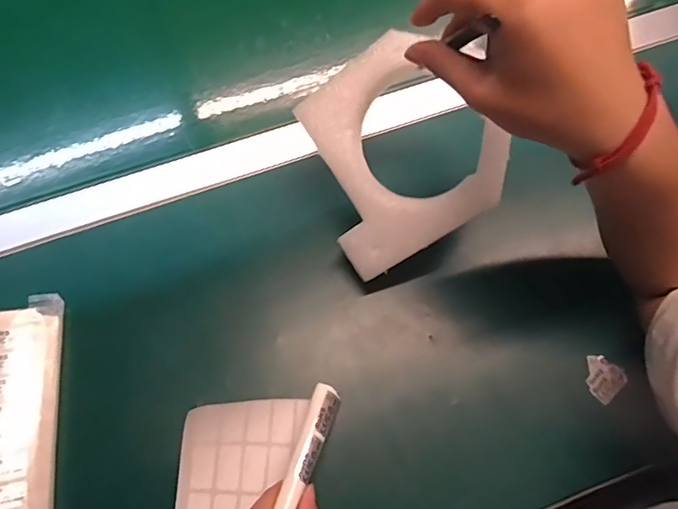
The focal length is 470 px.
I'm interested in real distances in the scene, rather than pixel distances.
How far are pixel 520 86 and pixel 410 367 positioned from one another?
9.69 inches

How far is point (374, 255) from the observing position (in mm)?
375

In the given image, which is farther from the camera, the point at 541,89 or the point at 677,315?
the point at 677,315

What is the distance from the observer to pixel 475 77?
0.805 ft

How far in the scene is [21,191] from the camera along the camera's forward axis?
1.456ft

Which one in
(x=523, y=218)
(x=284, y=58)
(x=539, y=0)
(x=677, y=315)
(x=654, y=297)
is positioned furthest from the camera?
(x=284, y=58)

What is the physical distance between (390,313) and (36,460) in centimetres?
29.3

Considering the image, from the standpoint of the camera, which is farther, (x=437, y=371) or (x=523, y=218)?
(x=523, y=218)

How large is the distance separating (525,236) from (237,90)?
323mm

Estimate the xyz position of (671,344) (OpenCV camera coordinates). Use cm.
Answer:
(21.5, 5.8, 30.6)

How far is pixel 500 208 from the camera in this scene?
17.19 inches

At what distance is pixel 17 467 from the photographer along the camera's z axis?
345mm

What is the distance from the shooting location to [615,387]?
0.377 m

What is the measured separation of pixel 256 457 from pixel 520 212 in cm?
30.8

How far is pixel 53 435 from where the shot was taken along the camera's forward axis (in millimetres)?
369

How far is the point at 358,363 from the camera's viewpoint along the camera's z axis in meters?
0.412

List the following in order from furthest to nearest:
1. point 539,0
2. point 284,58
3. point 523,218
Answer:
point 284,58 → point 523,218 → point 539,0

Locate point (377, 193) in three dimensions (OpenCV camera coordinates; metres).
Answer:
(0.031, -0.048, 0.374)

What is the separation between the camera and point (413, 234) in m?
0.373

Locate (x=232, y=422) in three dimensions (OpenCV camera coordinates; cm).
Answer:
(-8.1, 12.9, 36.2)

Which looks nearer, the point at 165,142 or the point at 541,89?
the point at 541,89

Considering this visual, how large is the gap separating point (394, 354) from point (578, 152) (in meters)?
0.224

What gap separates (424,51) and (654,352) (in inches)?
9.91
